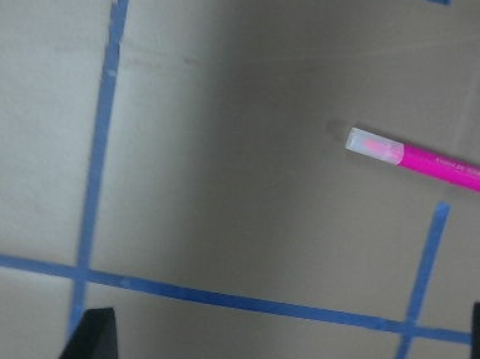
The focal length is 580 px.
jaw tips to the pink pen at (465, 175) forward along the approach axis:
9.2 inches
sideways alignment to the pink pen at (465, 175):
right: 5.3 inches
